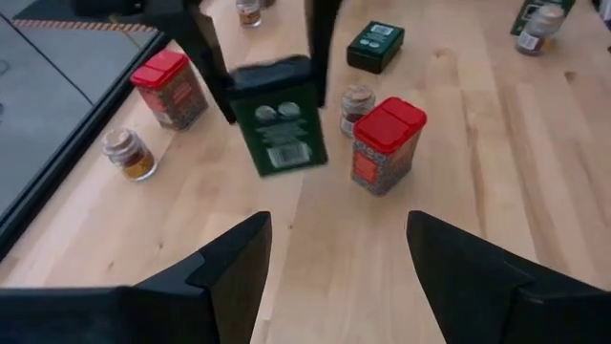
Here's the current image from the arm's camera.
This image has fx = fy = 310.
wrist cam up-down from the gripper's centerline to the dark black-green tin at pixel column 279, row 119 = up by 0.7 inches
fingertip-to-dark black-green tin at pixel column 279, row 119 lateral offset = left by 1.2 inches
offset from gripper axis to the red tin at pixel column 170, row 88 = left by 7.0 inches, up by 1.1 inches
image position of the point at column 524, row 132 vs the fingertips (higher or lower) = higher
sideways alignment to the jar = left by 8.4 inches
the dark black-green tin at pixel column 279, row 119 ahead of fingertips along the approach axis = 4.5 inches
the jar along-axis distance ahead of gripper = 9.3 inches
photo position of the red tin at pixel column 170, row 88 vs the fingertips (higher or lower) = higher
